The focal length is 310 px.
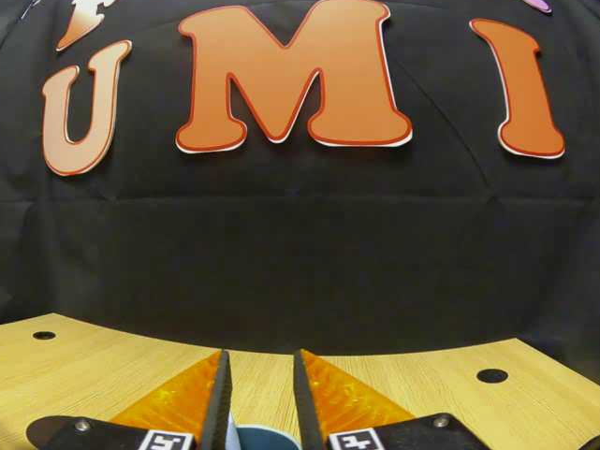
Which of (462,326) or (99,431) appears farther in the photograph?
(462,326)

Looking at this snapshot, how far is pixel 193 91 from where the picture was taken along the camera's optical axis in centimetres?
42.4

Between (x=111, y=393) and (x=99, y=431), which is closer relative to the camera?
(x=99, y=431)

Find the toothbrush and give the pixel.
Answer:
[235,448]

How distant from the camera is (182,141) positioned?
441 mm

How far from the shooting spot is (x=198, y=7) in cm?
40.7

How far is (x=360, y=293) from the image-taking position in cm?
44.3

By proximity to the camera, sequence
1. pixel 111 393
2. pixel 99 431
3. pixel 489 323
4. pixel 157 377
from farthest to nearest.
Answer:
pixel 489 323
pixel 157 377
pixel 111 393
pixel 99 431

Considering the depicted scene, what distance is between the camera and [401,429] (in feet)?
0.218

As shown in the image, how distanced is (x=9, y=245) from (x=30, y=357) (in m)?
0.362

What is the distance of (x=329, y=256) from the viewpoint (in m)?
0.441

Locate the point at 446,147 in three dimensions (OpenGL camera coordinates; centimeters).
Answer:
(21.9, 12.8, -39.2)

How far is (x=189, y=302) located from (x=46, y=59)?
2.666 ft

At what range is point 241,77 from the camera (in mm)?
412

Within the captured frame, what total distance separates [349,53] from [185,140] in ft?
1.005

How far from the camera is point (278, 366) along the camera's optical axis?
0.436m

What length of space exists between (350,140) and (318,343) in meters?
0.367

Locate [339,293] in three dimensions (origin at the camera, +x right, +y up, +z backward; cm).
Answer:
(6.2, -11.8, -44.7)
